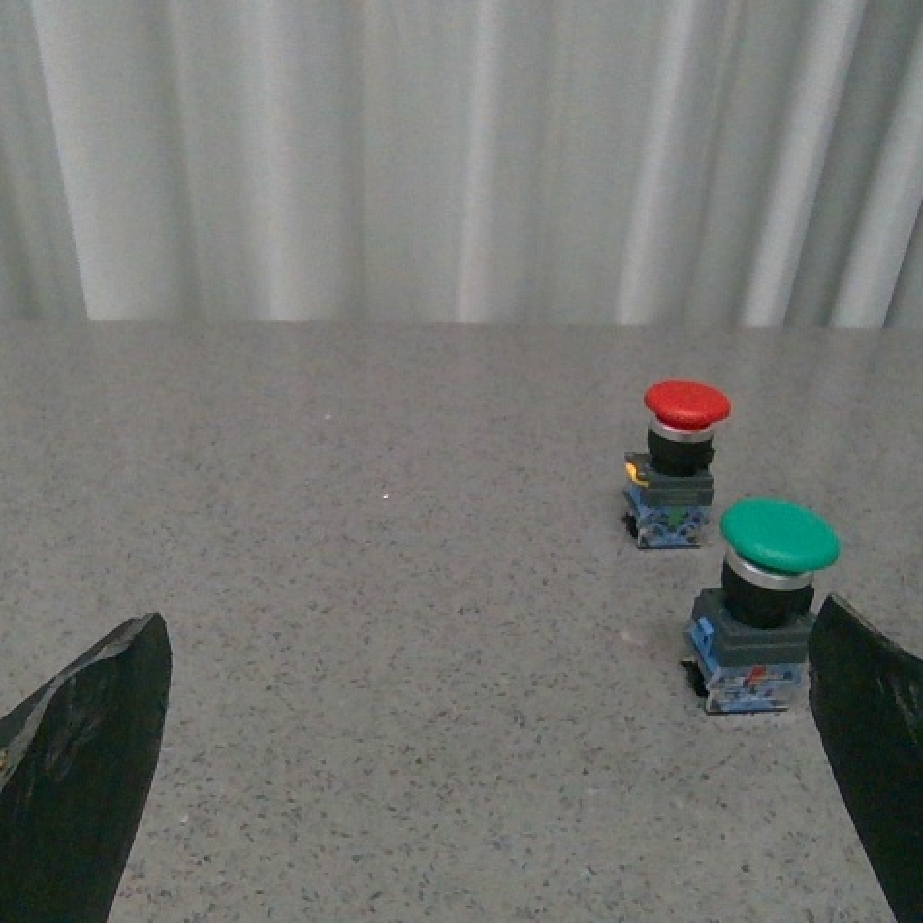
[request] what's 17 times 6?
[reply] 17 times 6 is 102.
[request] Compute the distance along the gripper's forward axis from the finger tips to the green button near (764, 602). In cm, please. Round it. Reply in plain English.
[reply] The forward offset of the green button near (764, 602) from the gripper's fingertips along the tool axis is 13 cm.
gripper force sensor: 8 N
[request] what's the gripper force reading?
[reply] 8 N
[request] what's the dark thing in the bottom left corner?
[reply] It looks like one of the gripper's fingers.
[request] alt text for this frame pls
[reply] Two mushroom-head push buttons, one red and one green, stand on a speckled grey surface in front of a pale curtain.
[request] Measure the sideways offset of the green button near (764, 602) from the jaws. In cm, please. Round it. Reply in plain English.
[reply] Laterally, the green button near (764, 602) lies away from the gripper tips by 11 cm right.
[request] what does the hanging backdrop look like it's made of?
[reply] Pale fabric
